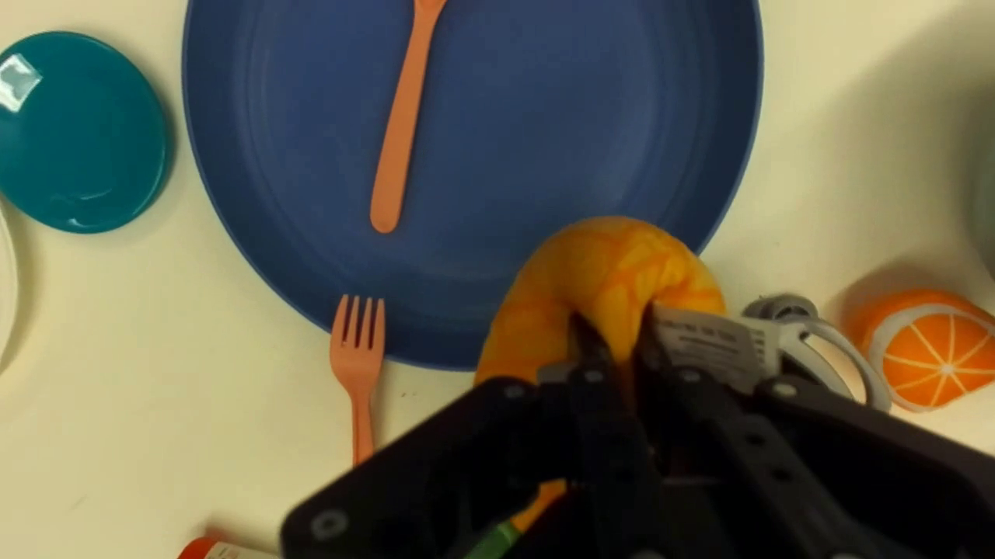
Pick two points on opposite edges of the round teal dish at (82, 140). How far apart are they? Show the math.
Physical size ≈ 9.8 cm
Edges: (87, 36), (87, 234)
Size in the image = 234 - 36 = 198 px
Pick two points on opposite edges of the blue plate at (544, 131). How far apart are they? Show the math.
Physical size ≈ 23.7 cm
Edges: (204, 185), (738, 185)
Size in the image = 738 - 204 = 534 px
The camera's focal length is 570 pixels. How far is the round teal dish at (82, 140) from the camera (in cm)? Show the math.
Distance = focal length · physical size / size in the image = 570 · 9.8 / 198 = 28.2 cm
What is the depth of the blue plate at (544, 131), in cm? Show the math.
Distance = focal length · physical size / size in the image = 570 · 23.7 / 534 = 25.3 cm
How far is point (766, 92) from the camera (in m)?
0.27
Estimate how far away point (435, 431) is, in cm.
10.8
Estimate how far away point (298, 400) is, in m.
0.31
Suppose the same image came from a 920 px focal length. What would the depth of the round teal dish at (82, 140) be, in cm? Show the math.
Distance = focal length · physical size / size in the image = 920 · 9.8 / 198 = 45.5 cm
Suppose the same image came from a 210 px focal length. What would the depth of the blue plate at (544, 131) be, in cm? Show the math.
Distance = focal length · physical size / size in the image = 210 · 23.7 / 534 = 9.3 cm
